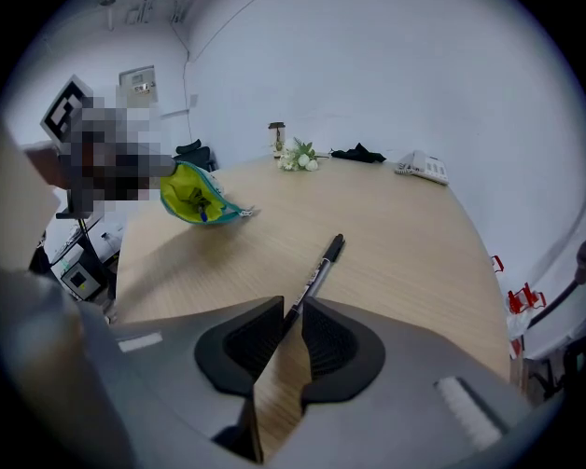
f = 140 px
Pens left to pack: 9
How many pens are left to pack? 9 pens
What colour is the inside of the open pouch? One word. Yellow
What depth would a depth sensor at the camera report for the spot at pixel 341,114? approx. 24.3 inches
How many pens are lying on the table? One pen
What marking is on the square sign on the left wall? A black-and-white blocky pattern
